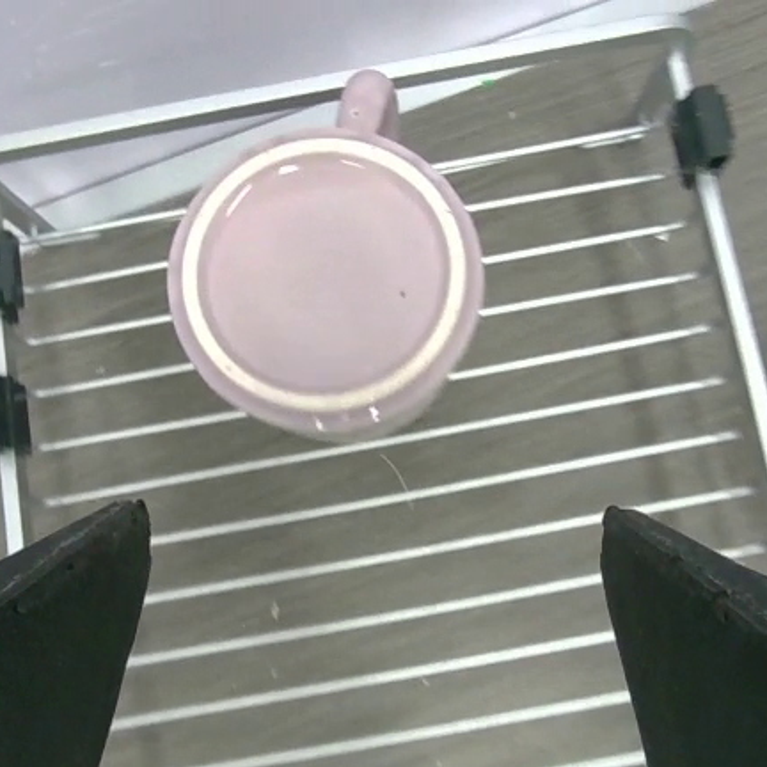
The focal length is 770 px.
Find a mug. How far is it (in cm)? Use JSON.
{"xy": [327, 284], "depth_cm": 24.5}
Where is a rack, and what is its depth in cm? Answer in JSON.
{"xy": [416, 533], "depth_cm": 35.9}
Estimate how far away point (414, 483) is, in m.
0.362
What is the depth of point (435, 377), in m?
0.239
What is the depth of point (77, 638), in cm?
11.6
